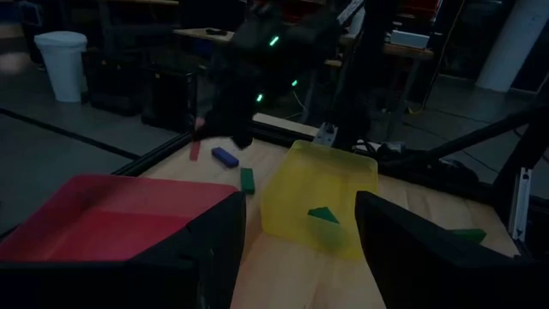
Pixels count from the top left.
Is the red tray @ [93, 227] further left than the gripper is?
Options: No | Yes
Yes
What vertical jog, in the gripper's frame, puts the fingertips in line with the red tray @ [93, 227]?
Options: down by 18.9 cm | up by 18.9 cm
down by 18.9 cm
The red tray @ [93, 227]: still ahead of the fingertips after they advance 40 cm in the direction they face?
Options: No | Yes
No
